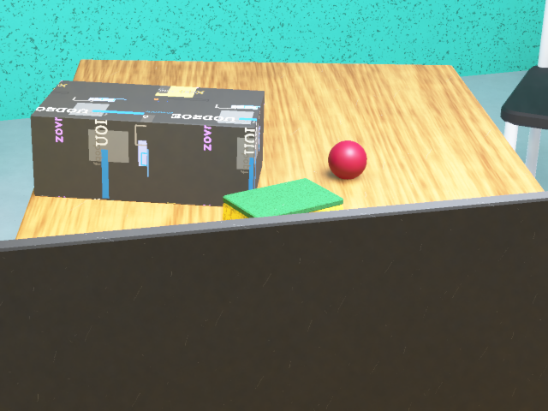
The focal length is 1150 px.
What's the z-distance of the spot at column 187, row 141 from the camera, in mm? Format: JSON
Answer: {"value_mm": 1069}
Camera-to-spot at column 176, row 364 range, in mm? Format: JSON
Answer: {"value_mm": 522}
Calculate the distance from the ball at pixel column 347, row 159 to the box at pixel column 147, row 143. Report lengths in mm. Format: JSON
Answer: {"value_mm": 205}
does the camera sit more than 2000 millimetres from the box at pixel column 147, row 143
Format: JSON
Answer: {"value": false}
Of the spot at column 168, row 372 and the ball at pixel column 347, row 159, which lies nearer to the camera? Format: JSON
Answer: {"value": "spot at column 168, row 372"}
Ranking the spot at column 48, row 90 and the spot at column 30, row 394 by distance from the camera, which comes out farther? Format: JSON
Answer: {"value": "spot at column 48, row 90"}
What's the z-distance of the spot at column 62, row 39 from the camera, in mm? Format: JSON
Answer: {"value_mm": 3667}
